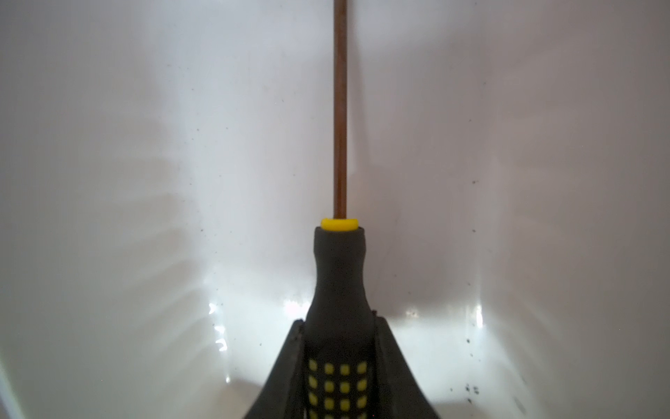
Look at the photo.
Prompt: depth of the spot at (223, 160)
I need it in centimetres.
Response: 10.1 centimetres

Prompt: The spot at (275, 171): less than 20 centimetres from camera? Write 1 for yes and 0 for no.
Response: 1

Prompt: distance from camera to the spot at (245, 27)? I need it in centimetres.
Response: 8.9 centimetres

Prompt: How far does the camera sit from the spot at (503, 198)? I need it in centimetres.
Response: 8.6 centimetres

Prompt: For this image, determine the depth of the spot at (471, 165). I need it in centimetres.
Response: 8.6 centimetres

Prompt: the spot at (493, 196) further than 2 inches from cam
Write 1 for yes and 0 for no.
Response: 1

